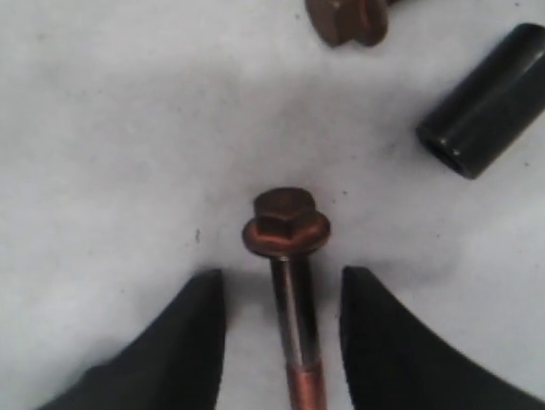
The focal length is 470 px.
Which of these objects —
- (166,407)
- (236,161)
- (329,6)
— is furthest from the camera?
(236,161)

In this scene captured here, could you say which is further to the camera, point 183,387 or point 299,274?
point 299,274

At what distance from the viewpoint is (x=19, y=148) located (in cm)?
10.9

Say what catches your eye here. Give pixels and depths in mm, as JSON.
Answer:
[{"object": "white counter", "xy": [83, 109], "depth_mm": 108}, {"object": "copper-coloured hex-head bolt", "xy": [287, 225], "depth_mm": 111}]

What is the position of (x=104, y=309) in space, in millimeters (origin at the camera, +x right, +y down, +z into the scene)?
(-44, 27, 127)

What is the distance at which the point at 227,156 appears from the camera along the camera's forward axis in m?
0.118

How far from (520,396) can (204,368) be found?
0.056 meters

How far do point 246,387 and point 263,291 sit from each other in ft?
0.104

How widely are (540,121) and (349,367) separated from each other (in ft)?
0.278

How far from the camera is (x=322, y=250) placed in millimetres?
132

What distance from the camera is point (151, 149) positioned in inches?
4.48

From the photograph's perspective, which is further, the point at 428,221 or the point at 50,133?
the point at 428,221

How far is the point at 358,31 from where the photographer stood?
9.9 centimetres

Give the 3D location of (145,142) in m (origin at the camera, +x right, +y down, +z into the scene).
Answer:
(-0.031, -0.015, 0.113)

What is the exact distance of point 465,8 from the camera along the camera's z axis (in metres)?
0.115

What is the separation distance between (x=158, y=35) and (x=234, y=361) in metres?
0.091

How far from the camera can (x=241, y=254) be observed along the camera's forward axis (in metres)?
0.128

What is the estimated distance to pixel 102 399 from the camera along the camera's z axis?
68mm
